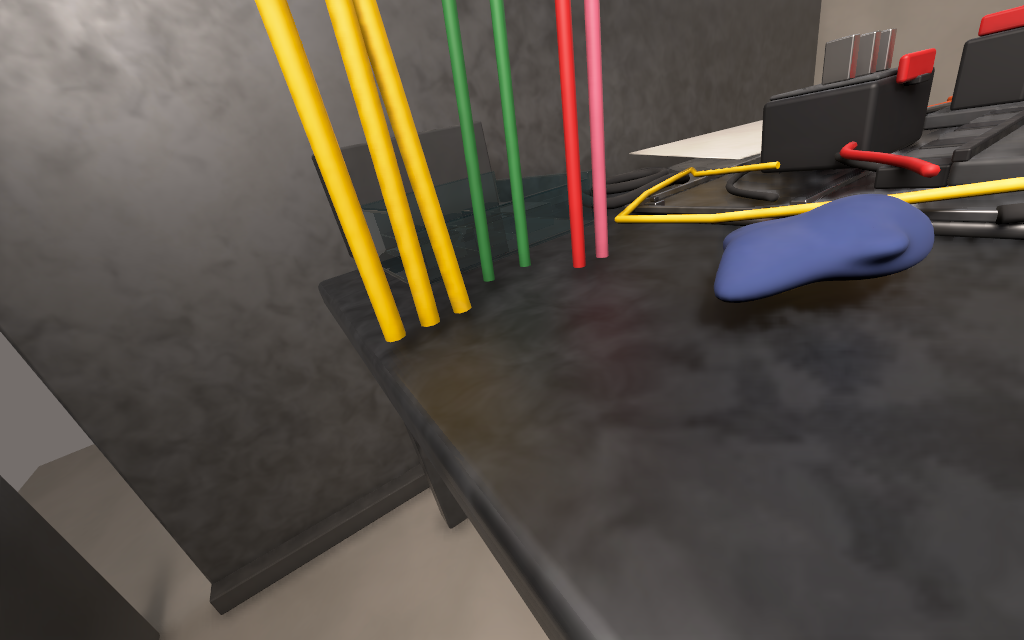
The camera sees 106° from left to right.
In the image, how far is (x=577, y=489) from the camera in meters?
0.214

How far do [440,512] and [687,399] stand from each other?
1008 mm

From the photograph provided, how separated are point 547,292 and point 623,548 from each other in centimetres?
34.2

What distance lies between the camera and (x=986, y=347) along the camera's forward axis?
247mm

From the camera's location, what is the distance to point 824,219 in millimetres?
299

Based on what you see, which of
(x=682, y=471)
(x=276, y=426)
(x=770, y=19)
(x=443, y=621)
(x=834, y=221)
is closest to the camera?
(x=682, y=471)

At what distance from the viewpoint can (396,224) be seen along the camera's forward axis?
376mm

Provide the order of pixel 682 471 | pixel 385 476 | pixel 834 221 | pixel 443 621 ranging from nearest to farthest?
pixel 682 471
pixel 834 221
pixel 443 621
pixel 385 476

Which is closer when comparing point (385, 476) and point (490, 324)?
point (490, 324)

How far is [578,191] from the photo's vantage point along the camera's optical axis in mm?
457

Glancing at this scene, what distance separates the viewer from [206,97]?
75.6 cm

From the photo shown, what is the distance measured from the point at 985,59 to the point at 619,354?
3.489 ft

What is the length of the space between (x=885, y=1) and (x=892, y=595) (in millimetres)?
2777

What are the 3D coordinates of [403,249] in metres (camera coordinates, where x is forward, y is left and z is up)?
(0.386, 0.107, 0.070)

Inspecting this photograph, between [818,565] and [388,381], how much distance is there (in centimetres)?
33.6

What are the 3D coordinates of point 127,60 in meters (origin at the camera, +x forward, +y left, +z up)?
(0.690, 0.680, 0.459)

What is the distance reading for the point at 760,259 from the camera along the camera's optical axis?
0.946 feet

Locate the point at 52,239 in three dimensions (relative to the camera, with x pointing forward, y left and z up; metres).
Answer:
(0.695, 0.819, 0.143)

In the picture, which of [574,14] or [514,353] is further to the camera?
[574,14]

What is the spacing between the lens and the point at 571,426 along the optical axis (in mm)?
261

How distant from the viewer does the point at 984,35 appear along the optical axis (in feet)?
2.474

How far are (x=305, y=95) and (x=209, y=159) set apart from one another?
2.165 feet

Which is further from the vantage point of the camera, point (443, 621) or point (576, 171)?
point (443, 621)
